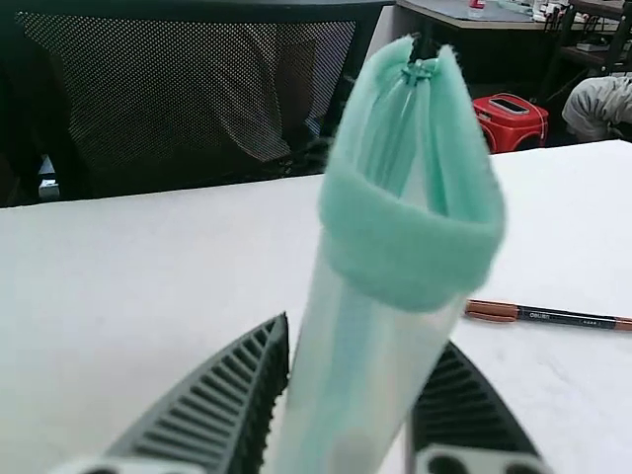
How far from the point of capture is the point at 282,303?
0.338 metres

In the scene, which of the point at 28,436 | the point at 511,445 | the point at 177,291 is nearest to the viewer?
the point at 511,445

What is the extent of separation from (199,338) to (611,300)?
0.307 metres

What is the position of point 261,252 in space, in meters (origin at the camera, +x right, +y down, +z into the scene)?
(-0.048, 0.008, 0.388)

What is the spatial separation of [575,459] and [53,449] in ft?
0.939

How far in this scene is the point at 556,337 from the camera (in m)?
0.314

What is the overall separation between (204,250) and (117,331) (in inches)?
4.03

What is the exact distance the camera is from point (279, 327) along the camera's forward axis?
0.422 ft

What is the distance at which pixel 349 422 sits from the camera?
10.4cm

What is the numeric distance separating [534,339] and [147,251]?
31.5 cm

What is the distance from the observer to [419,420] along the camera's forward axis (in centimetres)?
9.8

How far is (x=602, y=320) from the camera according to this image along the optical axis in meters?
0.321

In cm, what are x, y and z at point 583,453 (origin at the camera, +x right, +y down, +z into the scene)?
(14.7, 11.5, 24.4)

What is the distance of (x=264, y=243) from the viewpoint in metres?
0.398

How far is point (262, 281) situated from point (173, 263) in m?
0.081

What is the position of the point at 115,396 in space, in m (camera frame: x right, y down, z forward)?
(-0.123, 0.093, 0.274)

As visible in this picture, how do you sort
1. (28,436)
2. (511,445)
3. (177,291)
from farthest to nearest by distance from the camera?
(177,291) → (28,436) → (511,445)

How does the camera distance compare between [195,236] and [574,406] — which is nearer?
[574,406]

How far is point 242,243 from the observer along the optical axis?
0.398 meters

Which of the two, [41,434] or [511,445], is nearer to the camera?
[511,445]

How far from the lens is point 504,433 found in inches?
3.57

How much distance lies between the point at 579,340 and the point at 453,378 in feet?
0.841

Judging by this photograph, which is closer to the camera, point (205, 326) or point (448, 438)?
point (448, 438)
